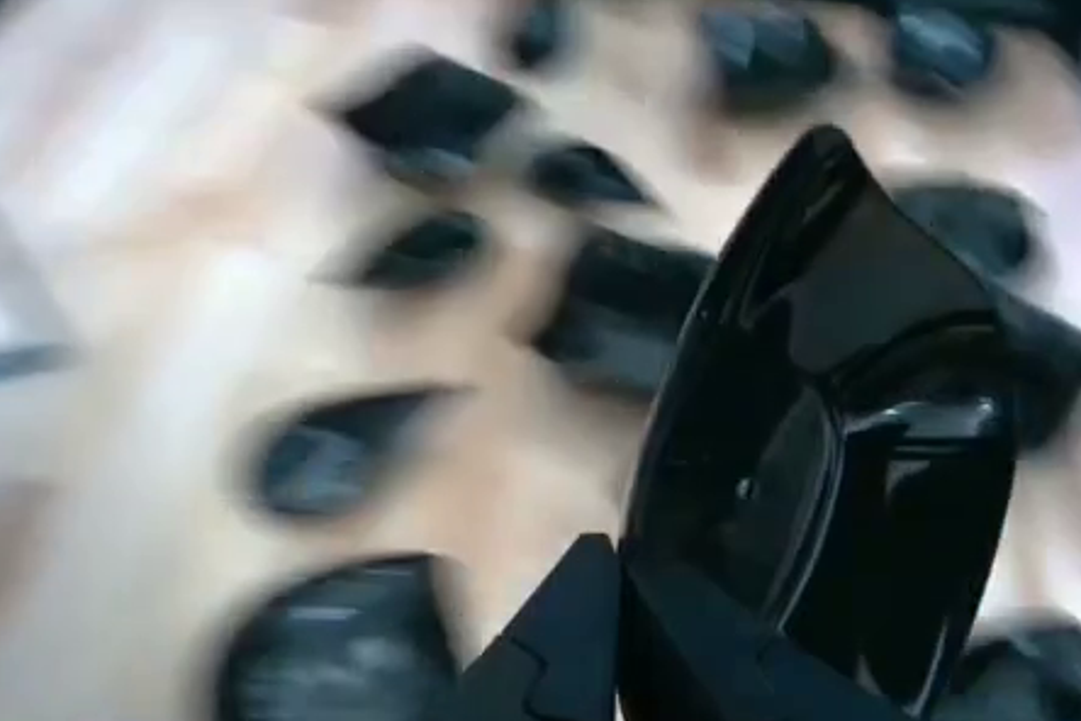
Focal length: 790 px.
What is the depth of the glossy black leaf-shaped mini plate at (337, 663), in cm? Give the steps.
Physical span: about 8.0 cm
Opposite edges: (217, 667), (448, 634)
Apparent span = sqrt((448 - 217)^2 + (667 - 634)^2) = 233 px
Depth = focal length * physical span / apparent span = 790 * 8.0 / 233 = 27.1 cm
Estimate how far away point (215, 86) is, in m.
0.479
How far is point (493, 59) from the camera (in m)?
0.510
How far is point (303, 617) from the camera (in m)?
0.275
